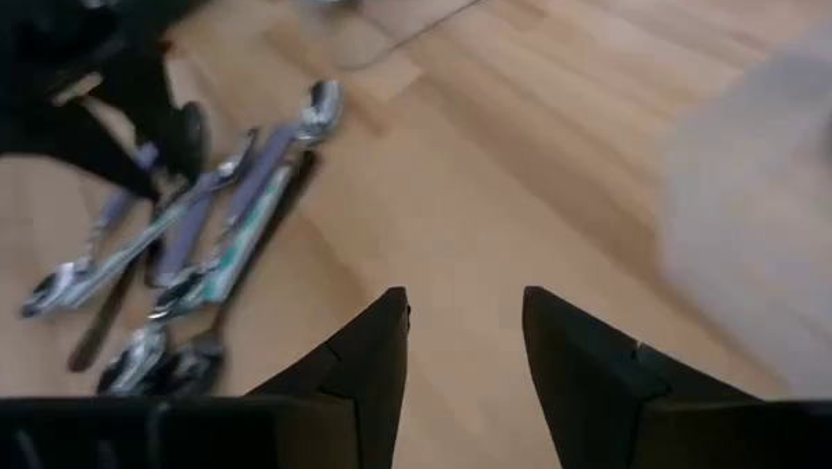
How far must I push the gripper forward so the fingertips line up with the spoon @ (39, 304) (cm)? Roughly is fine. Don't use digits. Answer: seventeen centimetres
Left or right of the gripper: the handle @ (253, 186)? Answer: left
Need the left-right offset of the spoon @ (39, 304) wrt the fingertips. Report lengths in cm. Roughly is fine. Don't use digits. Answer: twenty-eight centimetres left
